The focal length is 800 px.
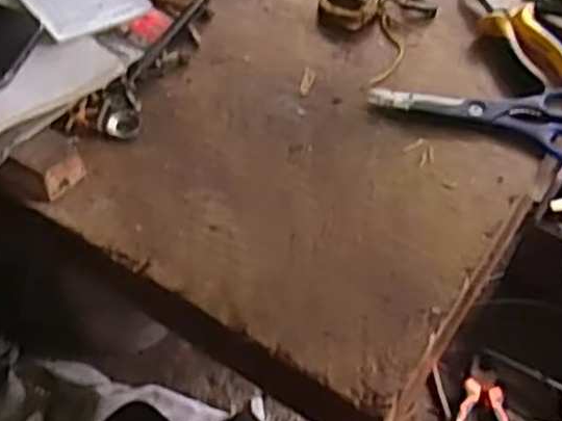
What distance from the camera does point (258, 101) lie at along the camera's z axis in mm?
695

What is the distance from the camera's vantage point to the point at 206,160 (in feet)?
2.15

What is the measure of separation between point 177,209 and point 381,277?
166 millimetres

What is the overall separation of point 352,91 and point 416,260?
17.9cm

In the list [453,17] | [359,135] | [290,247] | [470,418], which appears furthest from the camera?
[470,418]

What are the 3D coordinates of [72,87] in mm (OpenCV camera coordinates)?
(-169, -100, 653)

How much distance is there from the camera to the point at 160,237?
0.61m

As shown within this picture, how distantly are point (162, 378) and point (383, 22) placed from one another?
454 millimetres

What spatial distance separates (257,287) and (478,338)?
42.1cm

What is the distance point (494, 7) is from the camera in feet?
2.42

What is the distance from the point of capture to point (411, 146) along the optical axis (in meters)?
0.67

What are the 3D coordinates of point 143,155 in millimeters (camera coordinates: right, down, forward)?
(-113, -46, 661)

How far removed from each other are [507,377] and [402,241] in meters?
0.34

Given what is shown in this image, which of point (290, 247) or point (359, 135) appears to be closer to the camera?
point (290, 247)

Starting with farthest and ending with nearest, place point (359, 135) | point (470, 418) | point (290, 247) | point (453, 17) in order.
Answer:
1. point (470, 418)
2. point (453, 17)
3. point (359, 135)
4. point (290, 247)

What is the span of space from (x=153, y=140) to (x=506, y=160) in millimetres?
291

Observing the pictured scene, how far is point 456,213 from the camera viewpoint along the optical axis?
0.63 m

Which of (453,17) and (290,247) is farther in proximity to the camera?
(453,17)

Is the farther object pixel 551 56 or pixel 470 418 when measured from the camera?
pixel 470 418

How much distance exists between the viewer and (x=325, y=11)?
2.482ft

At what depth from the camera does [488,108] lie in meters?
0.68

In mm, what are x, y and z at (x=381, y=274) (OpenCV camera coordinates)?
(75, 48, 596)

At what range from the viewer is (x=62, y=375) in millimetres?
867
